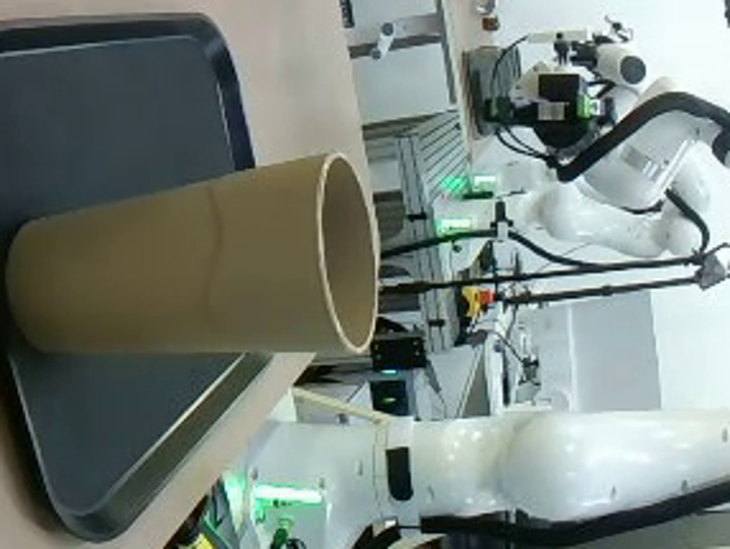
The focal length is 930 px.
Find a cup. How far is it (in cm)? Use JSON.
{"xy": [251, 261], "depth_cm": 36.5}
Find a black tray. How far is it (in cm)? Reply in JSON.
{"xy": [98, 108], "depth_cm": 50.4}
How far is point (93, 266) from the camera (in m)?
0.395
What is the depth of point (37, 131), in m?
0.448
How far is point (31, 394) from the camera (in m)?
0.424
